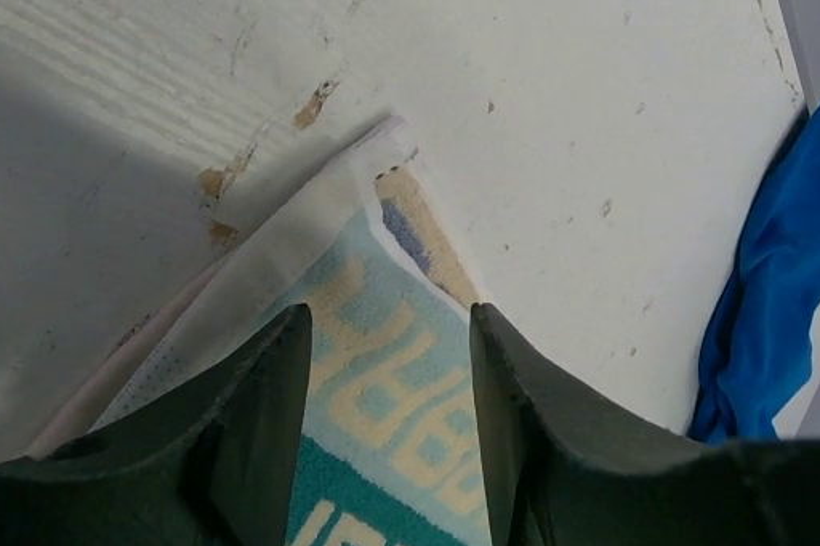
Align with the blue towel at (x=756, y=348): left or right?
The answer is right.

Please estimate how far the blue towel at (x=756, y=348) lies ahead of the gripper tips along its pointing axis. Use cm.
Around 11.9cm to go.

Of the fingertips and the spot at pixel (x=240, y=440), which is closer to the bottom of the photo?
The spot at pixel (x=240, y=440) is nearer the bottom of the photo than the fingertips.

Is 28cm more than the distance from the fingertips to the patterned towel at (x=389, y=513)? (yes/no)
Yes

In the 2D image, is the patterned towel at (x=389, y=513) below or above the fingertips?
In the 2D image, the patterned towel at (x=389, y=513) is below the fingertips.

